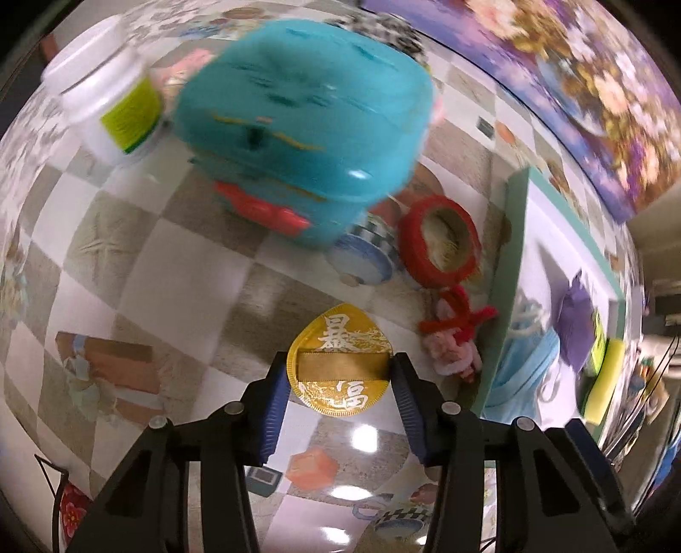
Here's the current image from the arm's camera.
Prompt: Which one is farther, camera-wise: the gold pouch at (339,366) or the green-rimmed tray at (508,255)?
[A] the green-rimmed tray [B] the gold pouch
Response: [A]

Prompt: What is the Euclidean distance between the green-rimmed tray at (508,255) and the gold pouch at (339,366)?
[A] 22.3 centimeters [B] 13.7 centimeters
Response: [B]

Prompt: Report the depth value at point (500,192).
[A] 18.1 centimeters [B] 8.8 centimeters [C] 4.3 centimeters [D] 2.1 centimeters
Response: [A]

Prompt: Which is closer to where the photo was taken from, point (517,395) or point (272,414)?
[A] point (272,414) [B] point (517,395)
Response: [A]

